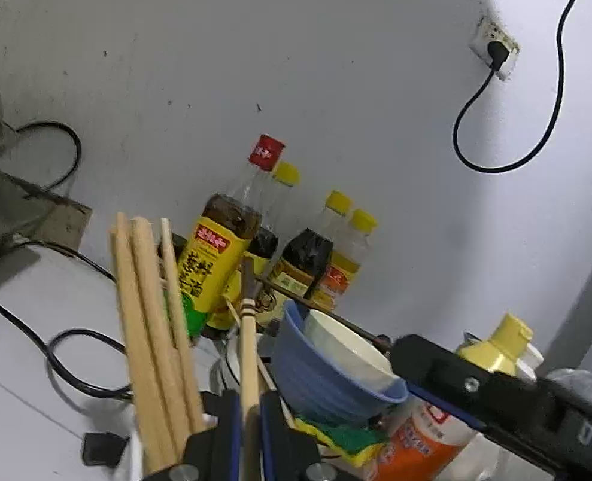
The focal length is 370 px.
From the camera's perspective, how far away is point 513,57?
0.519 metres

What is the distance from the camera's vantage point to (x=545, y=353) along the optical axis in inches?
28.47

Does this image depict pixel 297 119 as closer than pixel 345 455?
No

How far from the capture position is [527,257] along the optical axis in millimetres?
636

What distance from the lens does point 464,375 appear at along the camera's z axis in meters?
0.124

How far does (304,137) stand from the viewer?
50.6 centimetres

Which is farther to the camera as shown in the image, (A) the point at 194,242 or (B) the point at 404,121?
(B) the point at 404,121

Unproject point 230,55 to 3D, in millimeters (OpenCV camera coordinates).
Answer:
(-79, -258, 457)

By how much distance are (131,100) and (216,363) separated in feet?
1.219

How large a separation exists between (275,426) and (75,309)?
36.8 centimetres

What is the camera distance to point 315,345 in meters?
0.346

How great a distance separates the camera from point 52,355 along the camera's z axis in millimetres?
268

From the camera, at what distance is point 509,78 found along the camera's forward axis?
53.7 centimetres

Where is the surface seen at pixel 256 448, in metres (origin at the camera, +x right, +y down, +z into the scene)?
(-0.012, 0.067, 0.105)

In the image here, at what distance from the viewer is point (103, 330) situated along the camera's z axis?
0.358 m

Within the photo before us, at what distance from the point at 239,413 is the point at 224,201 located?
30.6 cm

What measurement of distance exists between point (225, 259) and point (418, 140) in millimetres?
352

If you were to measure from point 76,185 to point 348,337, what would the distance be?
16.75 inches

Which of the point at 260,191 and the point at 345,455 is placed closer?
the point at 345,455

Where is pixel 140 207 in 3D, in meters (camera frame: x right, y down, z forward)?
(-0.215, -0.052, 0.484)

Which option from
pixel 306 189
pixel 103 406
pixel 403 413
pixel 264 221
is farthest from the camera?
pixel 306 189

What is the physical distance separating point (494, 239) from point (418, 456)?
494 mm

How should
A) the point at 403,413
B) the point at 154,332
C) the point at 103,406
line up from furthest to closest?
the point at 403,413 → the point at 103,406 → the point at 154,332
